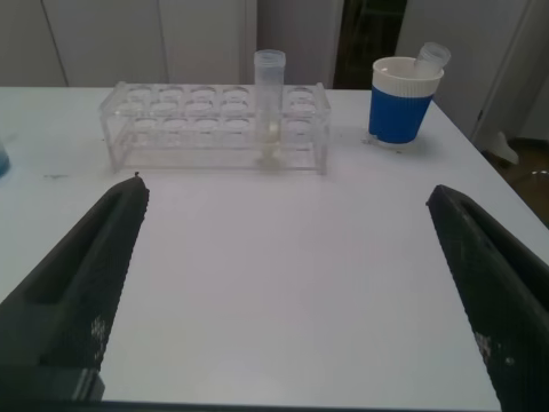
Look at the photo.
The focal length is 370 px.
measured depth of the surface at [93, 141] ... 0.462 metres.
line length the surface at [461, 113] to the surface at [264, 216] ... 1.510 metres.
deeper of the surface at [510, 221] and the surface at [461, 113] ... The surface at [461, 113].
measured depth of the surface at [62, 213] ... 0.353 metres.
d(the surface at [62, 213], the surface at [468, 94]) ... 1.606 metres.
distance from camera to the surface at [277, 358] ... 0.248 metres.
range to the surface at [264, 216] ... 0.358 metres.
the surface at [468, 94] distance to camera ... 1.533 metres.
